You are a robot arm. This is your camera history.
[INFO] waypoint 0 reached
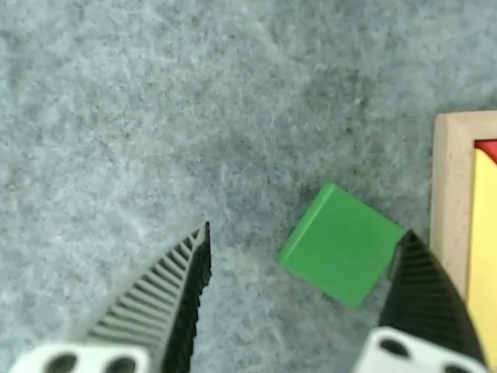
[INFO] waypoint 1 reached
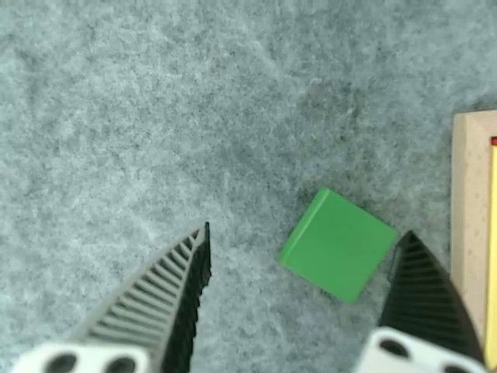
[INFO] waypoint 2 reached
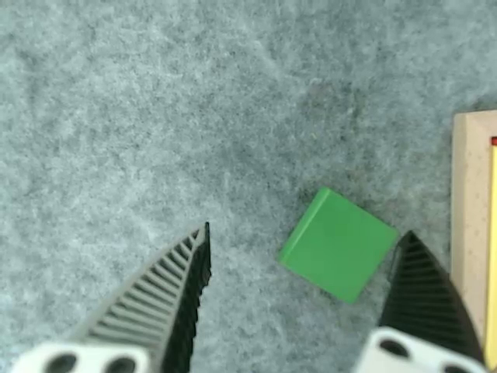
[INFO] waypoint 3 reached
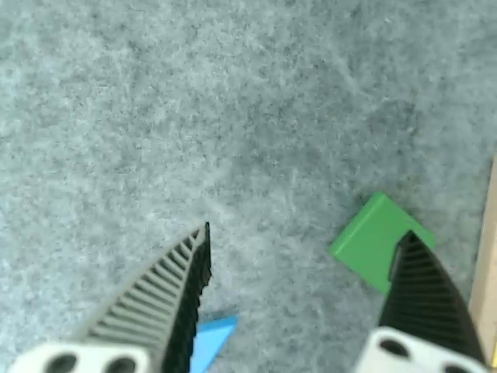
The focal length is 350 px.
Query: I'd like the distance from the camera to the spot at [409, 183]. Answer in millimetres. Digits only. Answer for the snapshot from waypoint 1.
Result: 135
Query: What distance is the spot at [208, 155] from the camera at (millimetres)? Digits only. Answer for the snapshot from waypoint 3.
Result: 145
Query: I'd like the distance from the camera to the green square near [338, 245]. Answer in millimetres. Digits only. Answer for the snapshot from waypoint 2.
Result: 131
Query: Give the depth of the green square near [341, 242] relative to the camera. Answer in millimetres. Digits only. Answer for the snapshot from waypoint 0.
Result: 120
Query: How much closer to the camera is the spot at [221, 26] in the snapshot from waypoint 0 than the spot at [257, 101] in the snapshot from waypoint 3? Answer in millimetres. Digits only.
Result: 28
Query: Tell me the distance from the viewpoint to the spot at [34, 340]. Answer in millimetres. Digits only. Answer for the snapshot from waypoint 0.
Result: 130
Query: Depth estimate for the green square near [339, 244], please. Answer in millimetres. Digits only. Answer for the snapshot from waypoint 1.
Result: 131
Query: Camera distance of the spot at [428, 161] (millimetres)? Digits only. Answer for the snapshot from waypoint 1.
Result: 134
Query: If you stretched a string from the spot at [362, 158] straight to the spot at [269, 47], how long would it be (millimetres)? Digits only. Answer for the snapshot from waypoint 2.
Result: 53
